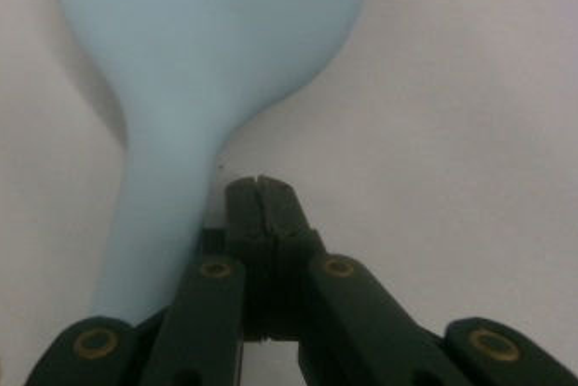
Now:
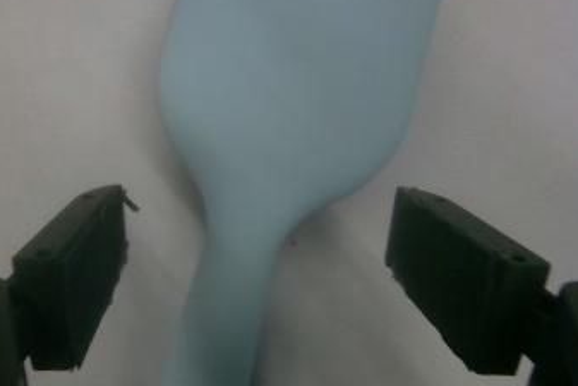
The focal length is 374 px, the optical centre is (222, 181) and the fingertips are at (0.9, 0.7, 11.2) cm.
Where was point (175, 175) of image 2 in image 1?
[84, 78]
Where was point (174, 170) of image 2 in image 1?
[82, 73]
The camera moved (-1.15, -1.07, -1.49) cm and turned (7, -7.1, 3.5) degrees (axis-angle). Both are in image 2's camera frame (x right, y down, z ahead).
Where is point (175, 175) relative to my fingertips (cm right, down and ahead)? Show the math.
Match in image 1: (84, 78)
Lens distortion: small
With the camera's turn undone = (84, 78) rotated by (-7, 7.1, -3.5) degrees = (133, 135)
Disparity in x = 133 - 175 = -42 px
Pixels from centre = 133 - 222 = -89 px
Depth = (focal length * move right - pixels from centre * move ahead) / disparity = (374 * (-1.15) - (-89) * (-1.49)) / (-42) = (-430.1 - 132.61) / (-42) = -562.71 / (-42) = 13.4 cm
Right of the camera = (x - centre x) * depth / focal length = (175 - 222) * 13.4 / 374 = -1.7 cm
Down from the camera = (y - centre y) * depth / focal length = (175 - 181) * 13.4 / 374 = -0.2 cm
From the fingertips = (right, down, depth) - fingertips = (-1.7, -0.2, 13.4) - (0.9, 0.7, 11.2) = (-2.6, -0.9, 2.2) cm
Would closing now pinch that exact spot? no
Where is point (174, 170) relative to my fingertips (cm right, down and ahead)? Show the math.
Match in image 1: (82, 73)
Lens distortion: small
With the camera's turn undone = (82, 73) rotated by (-7, 7.1, -3.5) degrees = (131, 131)
Disparity in x = 131 - 174 = -43 px
Pixels from centre = 131 - 222 = -91 px
Depth = (focal length * move right - pixels from centre * move ahead) / disparity = (374 * (-1.15) - (-91) * (-1.49)) / (-43) = (-430.1 - 135.59) / (-43) = -565.69 / (-43) = 13.2 cm
Right of the camera = (x - centre x) * depth / focal length = (174 - 222) * 13.2 / 374 = -1.7 cm
Down from the camera = (y - centre y) * depth / focal length = (170 - 181) * 13.2 / 374 = -0.4 cm
From the fingertips = (right, down, depth) - fingertips = (-1.7, -0.4, 13.2) - (0.9, 0.7, 11.2) = (-2.6, -1.1, 2.0) cm
Would closing now pinch that exact spot? no
